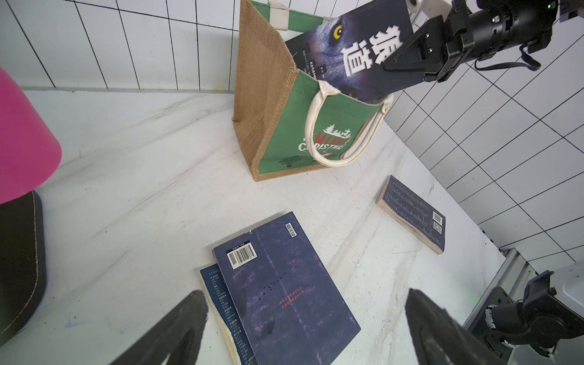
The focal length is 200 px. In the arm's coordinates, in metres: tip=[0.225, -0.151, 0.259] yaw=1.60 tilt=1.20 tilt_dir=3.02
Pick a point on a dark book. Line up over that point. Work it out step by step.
Dark book: at (299, 322)
Going straight down, the gripper lands at: (239, 343)
Error right in the image ≈ 0.078 m
Error up in the image ≈ 0.024 m
Image right, in the arm's axes = (cos(yaw), sin(yaw)) = (cos(1.60), sin(1.60)) = (-0.029, 1.000)
Image up, in the arm's axes = (-sin(yaw), cos(yaw)) = (-1.000, -0.029)
Move = error right × image right + error up × image up = 0.078 × (-0.029, 1.000) + 0.024 × (-1.000, -0.029) = (-0.026, 0.077) m
Target = tip + move = (0.225, -0.151) + (-0.026, 0.077) = (0.199, -0.074) m
Distance to move = √((-0.026)² + 0.077²) = 0.081 m
Lined up already (within 0.02 m)? 0.081 ≥ 0.02, so no
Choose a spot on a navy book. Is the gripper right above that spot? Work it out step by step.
Navy book: at (216, 288)
Going straight down, the gripper lands at: (239, 343)
Error right in the image ≈ -0.041 m
Error up in the image ≈ 0.057 m
Image right, in the arm's axes = (cos(yaw), sin(yaw)) = (cos(1.60), sin(1.60)) = (-0.029, 1.000)
Image up, in the arm's axes = (-sin(yaw), cos(yaw)) = (-1.000, -0.029)
Move = error right × image right + error up × image up = -0.041 × (-0.029, 1.000) + 0.057 × (-1.000, -0.029) = (-0.056, -0.043) m
Target = tip + move = (0.225, -0.151) + (-0.056, -0.043) = (0.169, -0.194) m
Distance to move = √((-0.056)² + (-0.043)²) = 0.071 m
Lined up (within 0.02 m)? 0.071 ≥ 0.02, so no
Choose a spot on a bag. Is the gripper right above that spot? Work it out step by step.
Bag: at (299, 124)
Going straight down, the gripper lands at: (239, 343)
Error right in the image ≈ 0.032 m
Error up in the image ≈ 0.272 m
Image right, in the arm's axes = (cos(yaw), sin(yaw)) = (cos(1.60), sin(1.60)) = (-0.029, 1.000)
Image up, in the arm's axes = (-sin(yaw), cos(yaw)) = (-1.000, -0.029)
Move = error right × image right + error up × image up = 0.032 × (-0.029, 1.000) + 0.272 × (-1.000, -0.029) = (-0.273, 0.024) m
Target = tip + move = (0.225, -0.151) + (-0.273, 0.024) = (-0.048, -0.127) m
Distance to move = √((-0.273)² + 0.024²) = 0.274 m
Lined up (within 0.02 m)? 0.274 ≥ 0.02, so no
